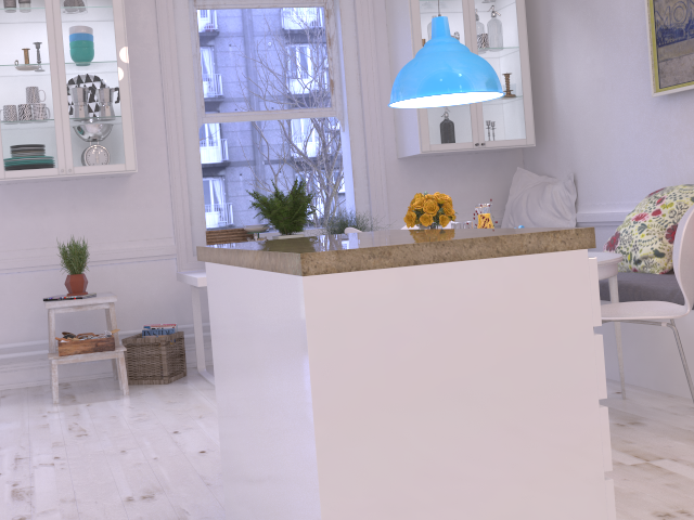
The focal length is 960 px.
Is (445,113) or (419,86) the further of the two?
(445,113)

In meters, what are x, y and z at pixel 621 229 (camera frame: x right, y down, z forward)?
(1.41, -0.16, 5.06)

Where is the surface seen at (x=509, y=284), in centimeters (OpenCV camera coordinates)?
(33, 5, 202)

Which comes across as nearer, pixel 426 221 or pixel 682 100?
pixel 426 221

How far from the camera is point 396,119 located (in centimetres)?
647

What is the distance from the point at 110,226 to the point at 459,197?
2382 mm

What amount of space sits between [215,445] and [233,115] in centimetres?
293

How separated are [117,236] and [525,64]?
287cm

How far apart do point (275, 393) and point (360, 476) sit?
33 centimetres

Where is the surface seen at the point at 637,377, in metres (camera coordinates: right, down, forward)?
(1.33, 0.54, 4.56)

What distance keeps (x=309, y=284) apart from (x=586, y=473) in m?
0.74

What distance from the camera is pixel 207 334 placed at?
19.9 feet

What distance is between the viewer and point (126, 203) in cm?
594

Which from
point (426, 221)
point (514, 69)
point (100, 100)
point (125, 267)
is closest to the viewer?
point (426, 221)

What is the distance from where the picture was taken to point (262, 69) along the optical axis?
6350 millimetres

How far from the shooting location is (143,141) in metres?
5.96

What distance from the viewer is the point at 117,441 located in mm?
4112

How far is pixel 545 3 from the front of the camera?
20.9ft

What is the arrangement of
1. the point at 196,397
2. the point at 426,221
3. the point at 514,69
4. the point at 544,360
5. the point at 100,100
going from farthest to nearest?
1. the point at 514,69
2. the point at 100,100
3. the point at 196,397
4. the point at 426,221
5. the point at 544,360

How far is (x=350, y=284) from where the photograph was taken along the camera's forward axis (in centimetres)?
191

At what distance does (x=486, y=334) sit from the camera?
2009mm

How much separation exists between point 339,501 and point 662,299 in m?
2.76

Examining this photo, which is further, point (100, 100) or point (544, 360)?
point (100, 100)
